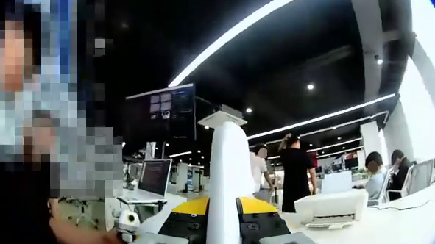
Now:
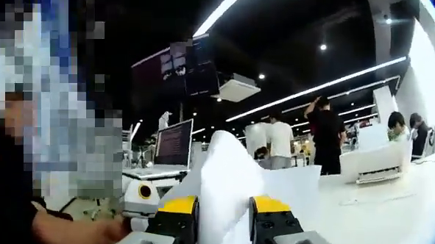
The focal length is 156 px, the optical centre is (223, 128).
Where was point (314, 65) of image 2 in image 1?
[302, 102]
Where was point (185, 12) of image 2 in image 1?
[183, 42]
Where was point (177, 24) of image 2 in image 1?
[174, 52]
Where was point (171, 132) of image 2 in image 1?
[154, 165]
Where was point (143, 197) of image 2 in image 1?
[129, 221]
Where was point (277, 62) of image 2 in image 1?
[265, 97]
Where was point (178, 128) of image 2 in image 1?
[159, 163]
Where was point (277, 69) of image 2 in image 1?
[265, 104]
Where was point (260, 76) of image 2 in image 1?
[247, 110]
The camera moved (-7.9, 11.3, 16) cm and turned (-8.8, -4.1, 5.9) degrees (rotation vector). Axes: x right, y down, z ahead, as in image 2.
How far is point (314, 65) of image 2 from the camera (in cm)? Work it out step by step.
Same point in image 1: (302, 102)
Lens distortion: too large to triangulate
Depth ≈ 298.2 cm
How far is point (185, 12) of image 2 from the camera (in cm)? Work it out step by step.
Same point in image 1: (183, 42)
Lens distortion: too large to triangulate
Depth ≈ 182.8 cm
